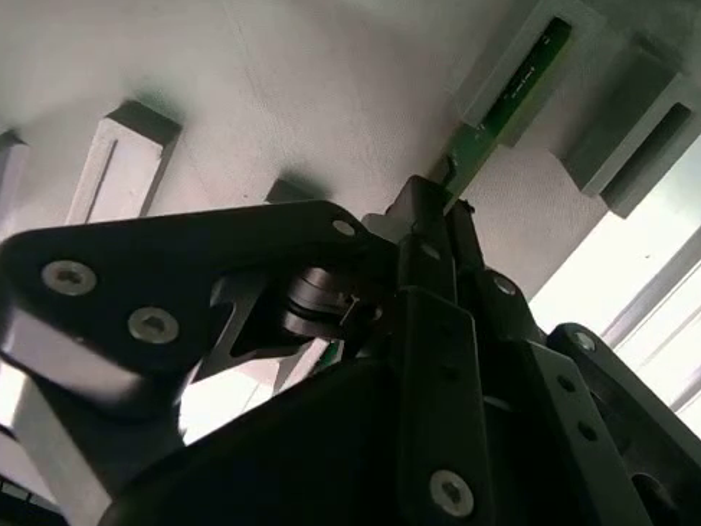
### What's the depth of pixel (13, 239) in this frame (centimeters)? Leave out the unit.
8.0

### Pixel (328, 460) is how far from the camera (centimeters)? Leave out the unit.
7.2

### What distance separates pixel (13, 444) from the camera (centimeters)? Leave out the unit.
8.0

### Tell me the distance between the camera and pixel (579, 385). In centimeters, please. Leave out the unit.
9.4

### what is distance between pixel (13, 444) and pixel (405, 16)
In centimeters, please. Leave out the unit.
12.2

